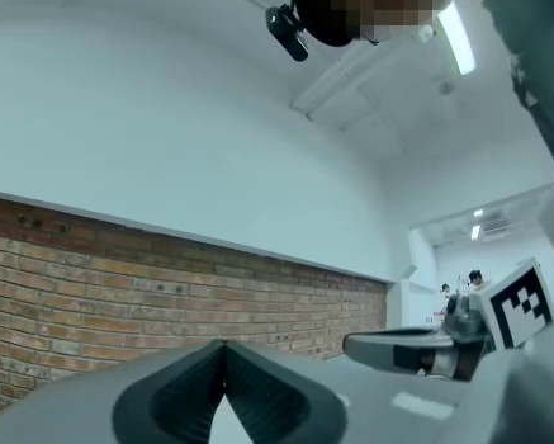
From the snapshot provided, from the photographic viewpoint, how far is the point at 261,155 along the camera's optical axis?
1.11 metres

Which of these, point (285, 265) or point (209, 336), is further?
point (285, 265)

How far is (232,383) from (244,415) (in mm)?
19

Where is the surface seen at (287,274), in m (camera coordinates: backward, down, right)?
(-1.153, 0.319, 0.069)

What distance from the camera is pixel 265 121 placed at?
1265 millimetres

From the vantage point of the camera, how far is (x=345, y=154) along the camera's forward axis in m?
2.11

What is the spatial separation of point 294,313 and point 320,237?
0.51 m

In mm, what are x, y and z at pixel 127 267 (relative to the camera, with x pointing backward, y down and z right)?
(-572, 164, -575)

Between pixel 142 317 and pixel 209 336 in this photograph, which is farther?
pixel 209 336

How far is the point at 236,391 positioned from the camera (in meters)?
0.08

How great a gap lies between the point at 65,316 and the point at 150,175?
2.087 feet

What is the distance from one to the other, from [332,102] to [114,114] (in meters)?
1.67

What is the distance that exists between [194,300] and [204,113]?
0.95 metres

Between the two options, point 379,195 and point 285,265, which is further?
point 379,195

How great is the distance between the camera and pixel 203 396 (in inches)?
2.54

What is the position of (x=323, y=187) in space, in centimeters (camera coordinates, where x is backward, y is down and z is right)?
(-150.2, -26.7, 36.0)

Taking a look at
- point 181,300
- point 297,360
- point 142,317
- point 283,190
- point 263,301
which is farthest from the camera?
point 283,190

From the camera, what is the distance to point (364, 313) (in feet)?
5.77

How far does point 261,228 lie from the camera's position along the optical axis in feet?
3.06

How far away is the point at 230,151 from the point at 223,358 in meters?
0.99

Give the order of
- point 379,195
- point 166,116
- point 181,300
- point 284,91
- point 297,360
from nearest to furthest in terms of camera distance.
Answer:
point 297,360
point 181,300
point 166,116
point 284,91
point 379,195

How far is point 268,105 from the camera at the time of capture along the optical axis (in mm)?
1367

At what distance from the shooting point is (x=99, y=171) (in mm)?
489
